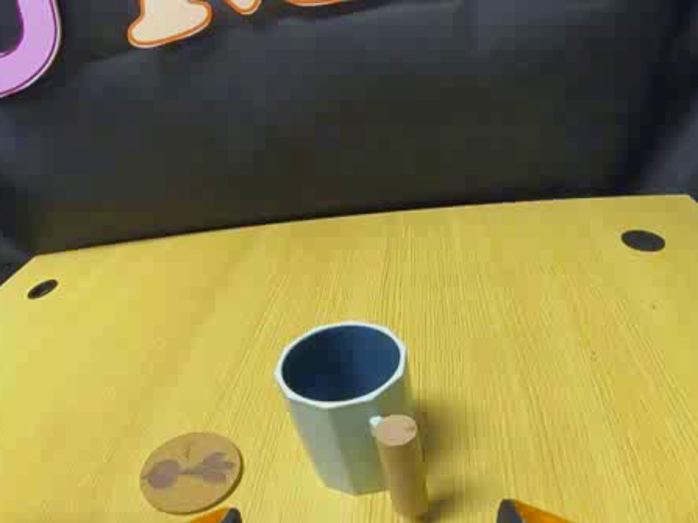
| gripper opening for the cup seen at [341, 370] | 6.4 centimeters. |
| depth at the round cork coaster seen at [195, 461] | 33.6 centimeters. |
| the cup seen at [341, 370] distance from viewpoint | 32.4 centimeters. |
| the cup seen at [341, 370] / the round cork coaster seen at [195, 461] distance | 13.7 centimeters. |
